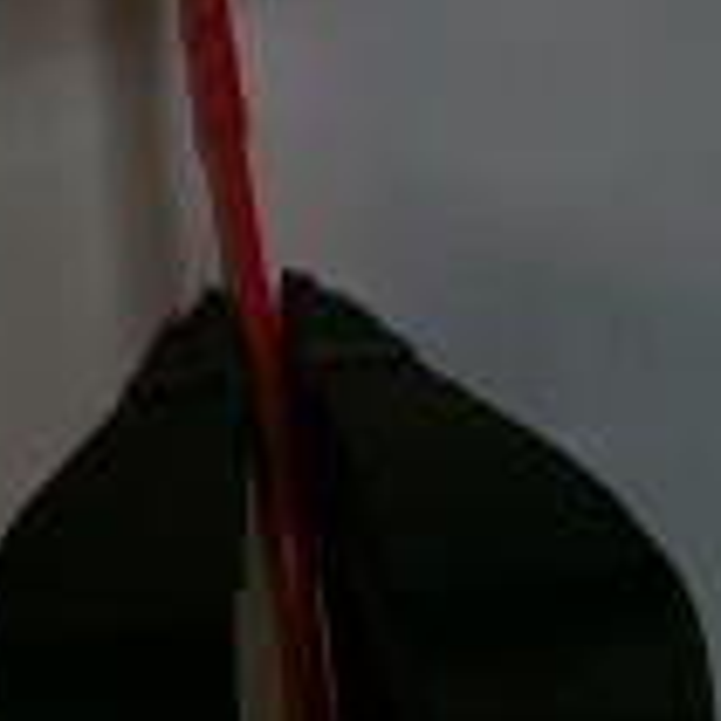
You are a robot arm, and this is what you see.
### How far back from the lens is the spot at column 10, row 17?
about 6.3 inches

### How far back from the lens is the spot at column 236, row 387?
about 4.3 inches

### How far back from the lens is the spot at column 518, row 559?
about 3.3 inches

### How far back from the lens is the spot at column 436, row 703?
about 3.0 inches

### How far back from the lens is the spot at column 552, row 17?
about 6.6 inches

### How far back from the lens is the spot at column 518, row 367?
about 6.6 inches

